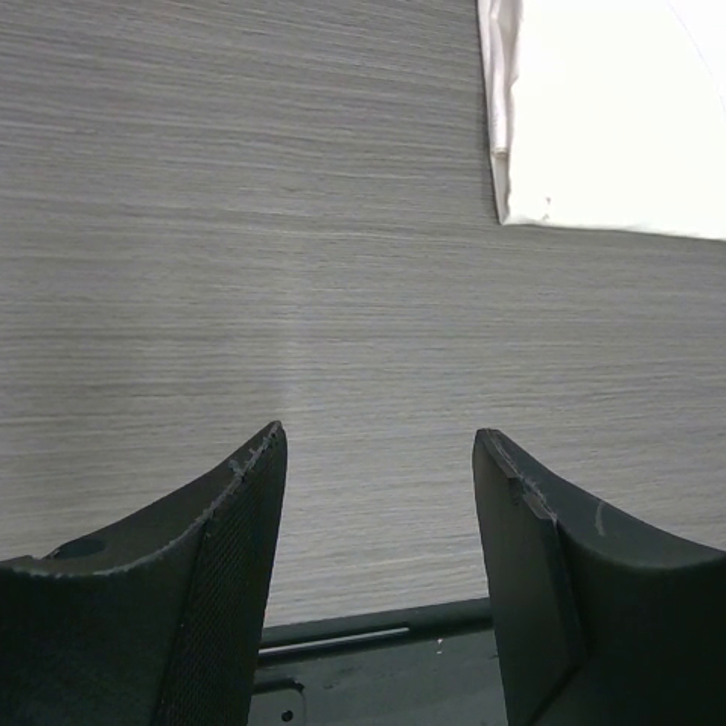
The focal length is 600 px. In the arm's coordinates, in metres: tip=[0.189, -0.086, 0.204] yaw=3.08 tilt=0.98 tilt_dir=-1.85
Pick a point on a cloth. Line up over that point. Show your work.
Cloth: at (643, 114)
Where the gripper would land: (279, 420)
Offset right in the picture ≈ 0.244 m
Offset up in the picture ≈ 0.209 m
Picture right, in the arm's axes = (cos(yaw), sin(yaw)) = (cos(3.08), sin(3.08)) = (-0.998, 0.062)
Picture up, in the arm's axes = (-sin(yaw), cos(yaw)) = (-0.062, -0.998)
Move = offset right · picture right + offset up · picture up = 0.244 · (-0.998, 0.062) + 0.209 · (-0.062, -0.998) = (-0.256, -0.193) m
Goal = tip + move = (0.189, -0.086) + (-0.256, -0.193) = (-0.067, -0.279) m
Distance to move = √((-0.256)² + (-0.193)²) = 0.321 m
Lined up already (within 0.02 m)? 0.321 ≥ 0.02, so no
